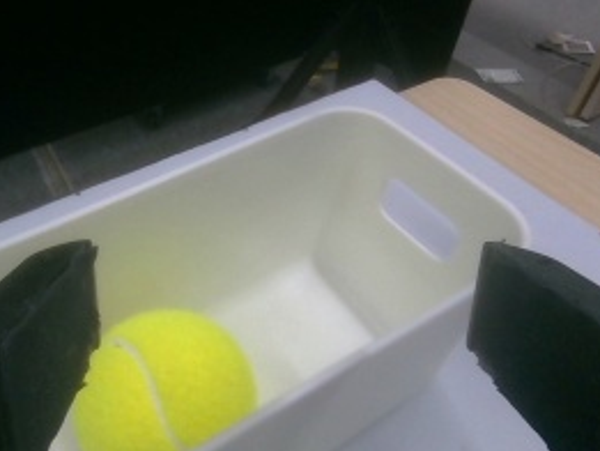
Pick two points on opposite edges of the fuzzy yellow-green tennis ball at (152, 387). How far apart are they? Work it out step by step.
Actual size: about 6.3 cm
Edge pixels: (77, 433), (233, 340)
Size in pixels = sqrt((233 - 77)^2 + (433 - 340)^2) = 182 px
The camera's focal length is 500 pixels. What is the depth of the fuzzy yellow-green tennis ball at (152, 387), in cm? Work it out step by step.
Distance from the camera = focal length * actual size / size in pixels = 500 * 6.3 / 182 = 17.3 cm
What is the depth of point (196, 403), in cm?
16.6
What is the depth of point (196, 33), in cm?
121.1
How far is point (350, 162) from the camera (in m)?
0.22
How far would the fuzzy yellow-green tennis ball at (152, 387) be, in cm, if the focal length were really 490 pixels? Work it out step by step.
Distance from the camera = focal length * actual size / size in pixels = 490 * 6.3 / 182 = 17.0 cm
